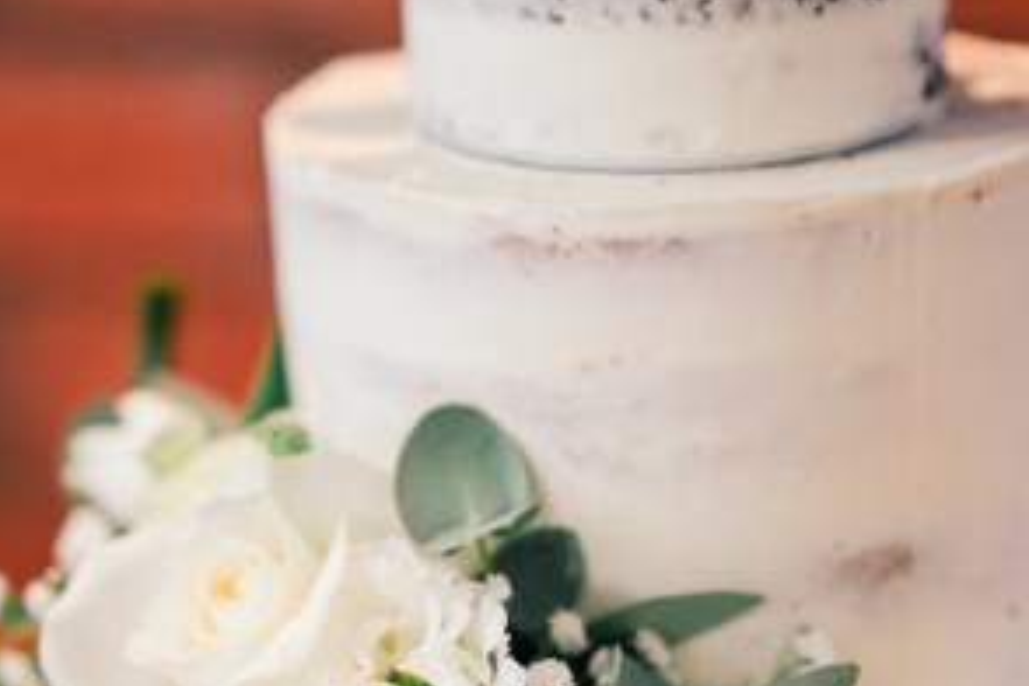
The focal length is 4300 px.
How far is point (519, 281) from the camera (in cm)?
76.5
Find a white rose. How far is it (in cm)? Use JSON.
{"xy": [204, 642], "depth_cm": 76.5}
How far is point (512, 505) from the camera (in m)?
0.77
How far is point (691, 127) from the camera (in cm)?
76.8
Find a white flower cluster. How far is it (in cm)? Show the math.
Position in the image: (274, 649)
Opposite edges: (43, 638), (523, 673)
Span in pixels = √((523 - 43)² + (673 - 638)²) = 481 px
Actual span ≈ 8.5 cm
Distance = focal length · actual span / span in pixels = 4300 · 8.5 / 481 = 76.0 cm
